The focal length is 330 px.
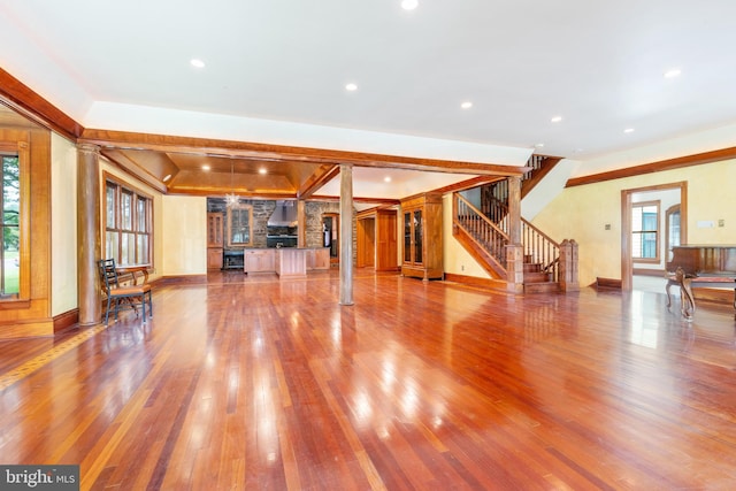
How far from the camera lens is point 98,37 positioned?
2.96 meters

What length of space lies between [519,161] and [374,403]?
6317 millimetres

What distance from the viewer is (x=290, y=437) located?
5.89ft

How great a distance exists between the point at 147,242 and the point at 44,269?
13.7 ft

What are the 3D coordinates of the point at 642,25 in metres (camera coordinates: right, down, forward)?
(2.39, -1.91, 2.83)

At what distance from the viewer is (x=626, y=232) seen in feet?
24.2

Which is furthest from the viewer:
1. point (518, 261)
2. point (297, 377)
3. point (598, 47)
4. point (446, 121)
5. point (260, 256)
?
point (260, 256)

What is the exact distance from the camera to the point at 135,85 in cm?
384

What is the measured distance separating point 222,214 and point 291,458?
39.7 ft

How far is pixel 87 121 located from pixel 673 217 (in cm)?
1388

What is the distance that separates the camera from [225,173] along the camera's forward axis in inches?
412

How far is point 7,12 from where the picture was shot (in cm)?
257

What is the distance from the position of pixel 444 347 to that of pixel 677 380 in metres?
1.81

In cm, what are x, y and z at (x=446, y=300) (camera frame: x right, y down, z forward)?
(145, 102, 600)

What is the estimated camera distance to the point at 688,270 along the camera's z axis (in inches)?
177

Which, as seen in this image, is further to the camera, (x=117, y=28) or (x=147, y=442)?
(x=117, y=28)

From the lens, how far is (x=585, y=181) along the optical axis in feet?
26.5

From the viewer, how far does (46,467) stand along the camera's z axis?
1.57 meters

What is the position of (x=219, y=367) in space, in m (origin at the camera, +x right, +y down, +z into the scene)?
(-1.28, 1.05, 2.80)

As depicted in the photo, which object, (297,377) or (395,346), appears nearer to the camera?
(297,377)

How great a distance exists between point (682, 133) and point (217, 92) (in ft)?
25.0

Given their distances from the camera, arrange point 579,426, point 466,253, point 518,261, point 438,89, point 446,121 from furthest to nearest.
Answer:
point 466,253
point 518,261
point 446,121
point 438,89
point 579,426
